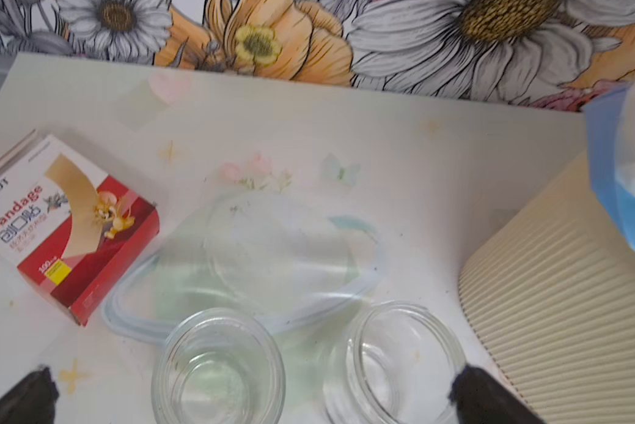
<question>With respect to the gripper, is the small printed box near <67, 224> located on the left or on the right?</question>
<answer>Left.</answer>
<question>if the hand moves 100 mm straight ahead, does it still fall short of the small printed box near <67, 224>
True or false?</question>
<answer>True.</answer>
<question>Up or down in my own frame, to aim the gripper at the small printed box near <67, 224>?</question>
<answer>Down.</answer>
